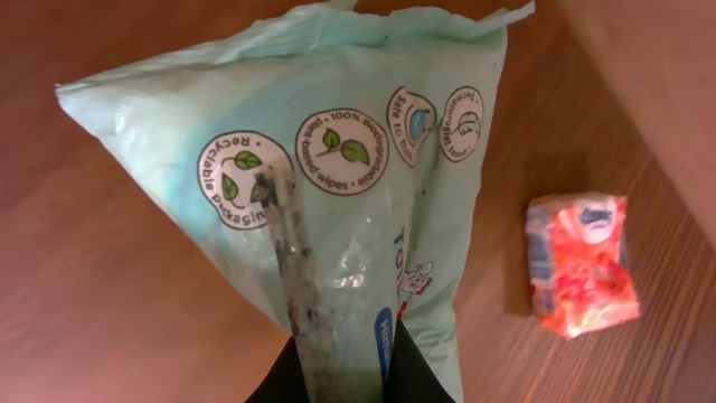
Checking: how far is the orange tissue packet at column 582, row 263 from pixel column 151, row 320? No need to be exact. ~20 cm
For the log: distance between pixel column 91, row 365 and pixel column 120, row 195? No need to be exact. ~6 cm
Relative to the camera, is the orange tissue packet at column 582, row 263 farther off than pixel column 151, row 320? yes
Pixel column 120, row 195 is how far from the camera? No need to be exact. ~13 cm
